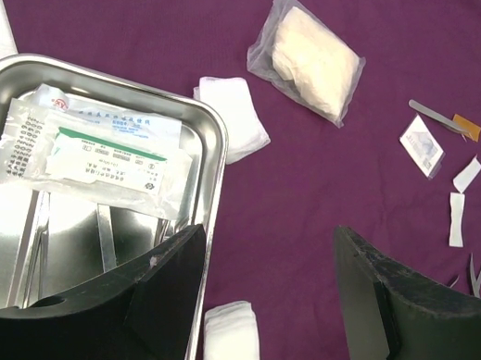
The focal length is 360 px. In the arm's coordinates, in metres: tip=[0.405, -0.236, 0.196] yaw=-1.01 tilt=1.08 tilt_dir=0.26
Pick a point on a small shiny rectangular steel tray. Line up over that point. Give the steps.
Small shiny rectangular steel tray: at (48, 242)
Going straight down, the gripper lands at: (173, 233)
Gap right in the image ≈ -0.091 m
Gap up in the image ≈ -0.007 m
Image right, in the arm's axes = (cos(yaw), sin(yaw)) = (cos(-1.01), sin(-1.01)) = (0.532, -0.847)
Image up, in the arm's axes = (-sin(yaw), cos(yaw)) = (0.847, 0.532)
Move = gap right × image right + gap up × image up = -0.091 × (0.532, -0.847) + (-0.007) × (0.847, 0.532) = (-0.054, 0.073) m
Goal = tip + move = (0.405, -0.236) + (-0.054, 0.073) = (0.351, -0.163) m
Length of the move = √((-0.054)² + 0.073²) = 0.091 m
Lined up before the move (within 0.02 m)? 0.091 ≥ 0.02, so no
